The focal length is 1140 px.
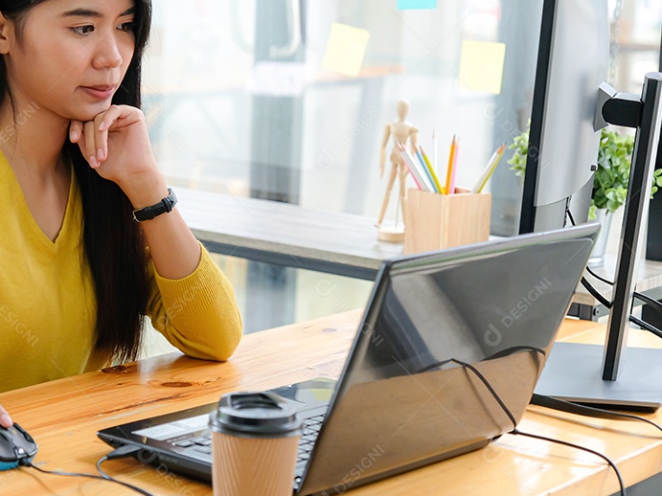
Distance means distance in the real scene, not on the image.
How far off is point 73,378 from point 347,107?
1527mm

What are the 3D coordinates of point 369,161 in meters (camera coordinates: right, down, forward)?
(0.09, -0.21, 2.72)

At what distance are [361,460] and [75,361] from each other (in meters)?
0.62

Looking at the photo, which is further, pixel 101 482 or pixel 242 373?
pixel 242 373

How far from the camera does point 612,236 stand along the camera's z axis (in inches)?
89.1

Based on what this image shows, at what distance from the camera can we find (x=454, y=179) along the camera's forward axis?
2110mm

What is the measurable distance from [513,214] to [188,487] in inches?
63.0

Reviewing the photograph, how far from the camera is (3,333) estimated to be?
1336 millimetres

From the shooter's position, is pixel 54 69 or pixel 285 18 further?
pixel 285 18

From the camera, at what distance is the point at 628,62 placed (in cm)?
225

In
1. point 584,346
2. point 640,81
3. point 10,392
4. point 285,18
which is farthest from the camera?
point 285,18

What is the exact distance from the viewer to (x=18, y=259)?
136cm

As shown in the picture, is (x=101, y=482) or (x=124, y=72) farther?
(x=124, y=72)

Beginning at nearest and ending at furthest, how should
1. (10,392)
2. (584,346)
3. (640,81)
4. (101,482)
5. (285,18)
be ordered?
(101,482) < (10,392) < (584,346) < (640,81) < (285,18)

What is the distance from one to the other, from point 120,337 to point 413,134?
0.96 m

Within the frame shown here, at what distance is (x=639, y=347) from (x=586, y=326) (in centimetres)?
14

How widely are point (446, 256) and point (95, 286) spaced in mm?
698

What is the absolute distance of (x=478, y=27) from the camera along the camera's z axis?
2448 mm

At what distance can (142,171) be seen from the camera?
1.41 metres

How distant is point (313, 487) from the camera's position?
3.00 ft

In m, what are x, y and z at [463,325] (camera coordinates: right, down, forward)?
(0.11, 0.06, 0.93)

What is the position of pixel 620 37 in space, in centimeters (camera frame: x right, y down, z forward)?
(56, -41, 225)

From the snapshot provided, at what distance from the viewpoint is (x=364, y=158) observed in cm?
272
